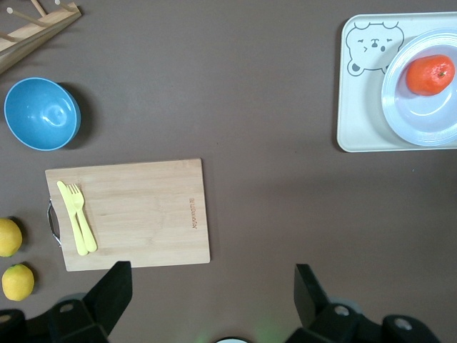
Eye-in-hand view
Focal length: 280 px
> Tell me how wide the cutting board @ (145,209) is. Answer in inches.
8.8 inches
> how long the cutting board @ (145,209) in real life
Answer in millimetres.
324 millimetres
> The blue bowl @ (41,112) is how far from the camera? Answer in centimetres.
55.1 centimetres
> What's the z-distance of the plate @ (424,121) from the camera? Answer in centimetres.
57.7 centimetres
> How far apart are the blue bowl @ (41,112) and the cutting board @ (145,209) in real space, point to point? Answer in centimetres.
28.3 centimetres
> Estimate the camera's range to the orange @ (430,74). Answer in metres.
0.513 metres
